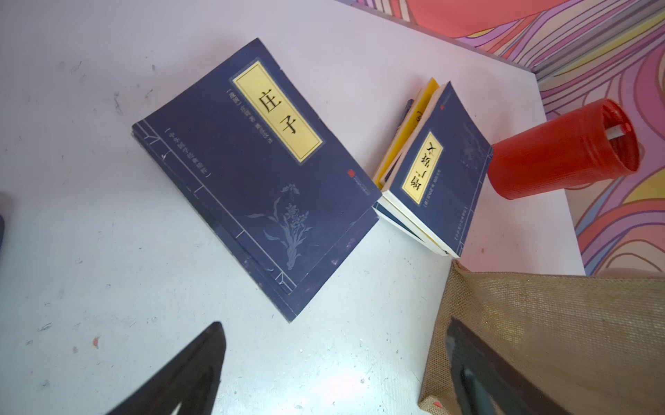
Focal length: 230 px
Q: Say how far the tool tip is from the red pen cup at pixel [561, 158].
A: 43.0 centimeters
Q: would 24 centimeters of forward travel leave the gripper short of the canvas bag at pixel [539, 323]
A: no
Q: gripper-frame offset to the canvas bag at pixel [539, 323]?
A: 21.7 centimeters right, 12.8 centimeters down, 10.3 centimeters forward
